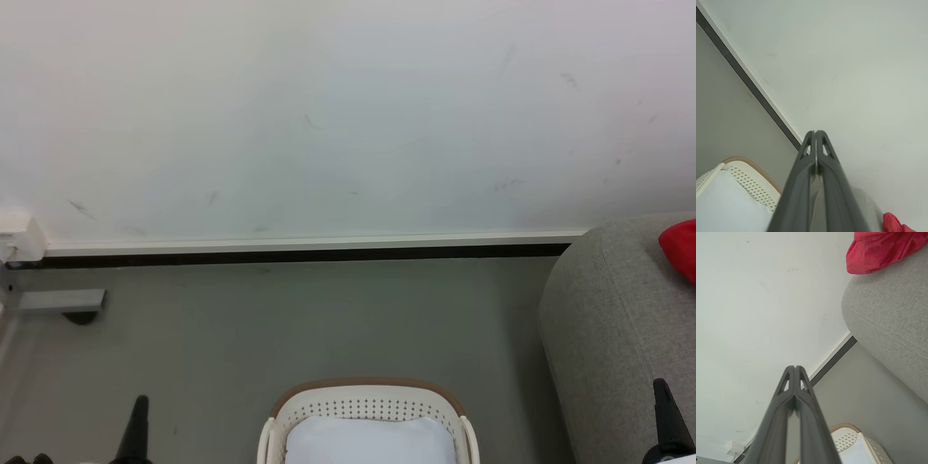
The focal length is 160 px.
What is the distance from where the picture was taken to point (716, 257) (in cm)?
50.1

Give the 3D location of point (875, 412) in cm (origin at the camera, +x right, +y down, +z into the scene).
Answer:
(21.6, 22.0, 53.8)

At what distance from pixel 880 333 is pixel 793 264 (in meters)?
0.442

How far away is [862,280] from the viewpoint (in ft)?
1.137

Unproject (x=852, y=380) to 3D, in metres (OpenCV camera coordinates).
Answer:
(0.171, 0.143, 0.691)

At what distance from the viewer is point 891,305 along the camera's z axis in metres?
0.256

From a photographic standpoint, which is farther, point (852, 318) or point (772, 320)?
point (772, 320)

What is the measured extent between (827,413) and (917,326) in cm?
57.9

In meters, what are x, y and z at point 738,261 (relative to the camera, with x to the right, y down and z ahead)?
(-0.252, -0.296, 0.521)

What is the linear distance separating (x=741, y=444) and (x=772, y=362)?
670mm

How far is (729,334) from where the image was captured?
620mm

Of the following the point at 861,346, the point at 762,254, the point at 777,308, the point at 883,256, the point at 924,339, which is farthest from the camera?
the point at 861,346

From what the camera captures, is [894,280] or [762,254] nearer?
[894,280]

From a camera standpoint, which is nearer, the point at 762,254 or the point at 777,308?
the point at 762,254

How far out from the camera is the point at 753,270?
545 mm

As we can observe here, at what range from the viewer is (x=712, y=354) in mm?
639

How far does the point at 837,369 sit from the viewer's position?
0.792m

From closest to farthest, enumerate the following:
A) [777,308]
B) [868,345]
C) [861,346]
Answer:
[868,345], [777,308], [861,346]

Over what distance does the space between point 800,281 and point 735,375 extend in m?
0.514

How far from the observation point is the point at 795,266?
576 mm

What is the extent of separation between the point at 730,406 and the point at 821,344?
23.55 inches

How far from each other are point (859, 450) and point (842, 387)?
0.938ft

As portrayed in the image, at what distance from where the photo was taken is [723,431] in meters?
0.859
